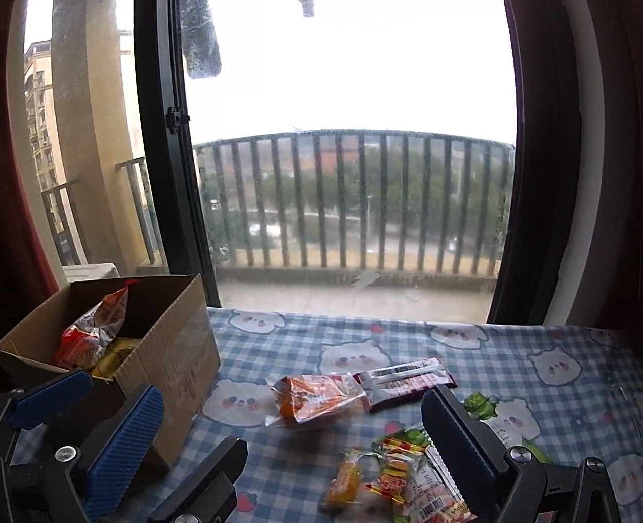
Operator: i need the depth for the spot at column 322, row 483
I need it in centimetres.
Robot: about 25.1 cm
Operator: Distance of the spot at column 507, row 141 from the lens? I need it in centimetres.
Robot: about 53.4 cm
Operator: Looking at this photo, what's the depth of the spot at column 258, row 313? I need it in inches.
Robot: about 21.1 in
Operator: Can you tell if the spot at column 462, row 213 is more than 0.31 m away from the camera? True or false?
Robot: true
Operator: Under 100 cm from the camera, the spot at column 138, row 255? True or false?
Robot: false
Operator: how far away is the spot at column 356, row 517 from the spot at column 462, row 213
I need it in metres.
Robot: about 0.589 m
